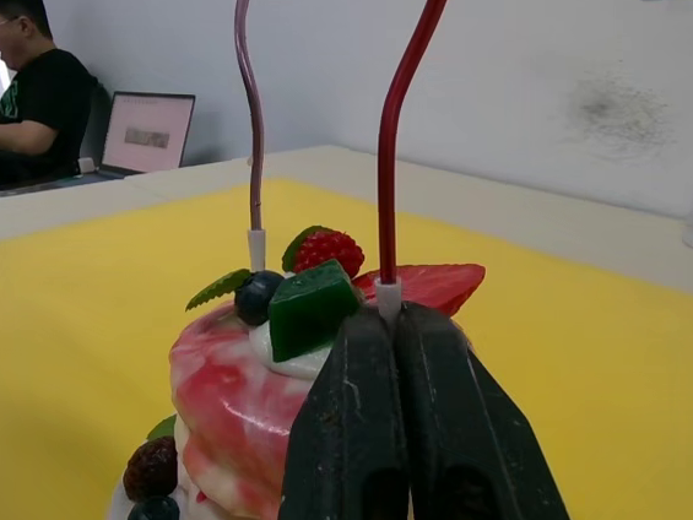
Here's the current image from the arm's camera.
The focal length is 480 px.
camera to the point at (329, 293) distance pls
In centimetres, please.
11

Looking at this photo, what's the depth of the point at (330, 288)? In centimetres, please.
11

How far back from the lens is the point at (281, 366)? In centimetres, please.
11

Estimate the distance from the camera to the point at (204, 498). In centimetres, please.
12

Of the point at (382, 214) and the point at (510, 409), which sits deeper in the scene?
point at (382, 214)

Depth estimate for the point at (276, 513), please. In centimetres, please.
10

